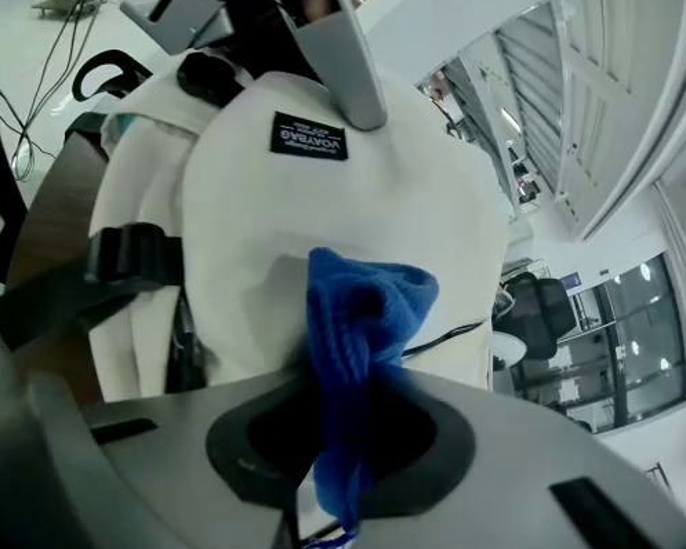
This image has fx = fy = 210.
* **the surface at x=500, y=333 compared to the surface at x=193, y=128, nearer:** the surface at x=193, y=128
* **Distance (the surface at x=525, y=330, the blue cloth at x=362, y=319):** 1322 millimetres
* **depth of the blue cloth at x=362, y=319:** 89 millimetres
